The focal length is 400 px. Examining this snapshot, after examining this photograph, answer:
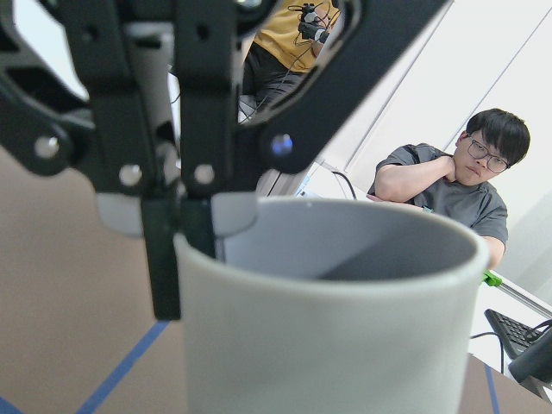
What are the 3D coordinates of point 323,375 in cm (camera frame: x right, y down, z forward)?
(1.0, 3.8, 8.8)

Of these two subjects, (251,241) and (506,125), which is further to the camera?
(506,125)

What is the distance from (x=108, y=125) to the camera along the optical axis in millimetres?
101

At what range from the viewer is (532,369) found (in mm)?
763

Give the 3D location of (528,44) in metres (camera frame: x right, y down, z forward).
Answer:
(1.271, -0.816, 2.007)

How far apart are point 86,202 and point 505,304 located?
105.5 cm

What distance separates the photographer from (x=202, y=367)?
0.338ft

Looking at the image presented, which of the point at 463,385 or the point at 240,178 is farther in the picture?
the point at 463,385

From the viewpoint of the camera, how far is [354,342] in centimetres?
8.6

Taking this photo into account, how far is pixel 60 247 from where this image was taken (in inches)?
15.64

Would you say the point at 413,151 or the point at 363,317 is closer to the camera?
the point at 363,317

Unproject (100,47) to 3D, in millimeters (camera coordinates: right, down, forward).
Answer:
(-41, -37, 93)

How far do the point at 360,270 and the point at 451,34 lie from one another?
230.9cm

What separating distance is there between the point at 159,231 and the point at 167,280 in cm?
1.6

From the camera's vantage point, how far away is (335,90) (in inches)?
3.68

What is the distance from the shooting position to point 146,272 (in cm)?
42.4

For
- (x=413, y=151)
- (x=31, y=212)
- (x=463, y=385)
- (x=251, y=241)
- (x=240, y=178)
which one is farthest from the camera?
(x=413, y=151)

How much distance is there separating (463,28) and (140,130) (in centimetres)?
237.4

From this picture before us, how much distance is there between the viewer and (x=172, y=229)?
11.1 cm

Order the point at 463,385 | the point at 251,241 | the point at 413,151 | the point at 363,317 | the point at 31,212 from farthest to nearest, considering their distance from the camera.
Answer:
the point at 413,151
the point at 463,385
the point at 31,212
the point at 251,241
the point at 363,317

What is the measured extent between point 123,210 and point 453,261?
101 millimetres

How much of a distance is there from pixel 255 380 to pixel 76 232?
39.0 cm

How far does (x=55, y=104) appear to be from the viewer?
11.6cm
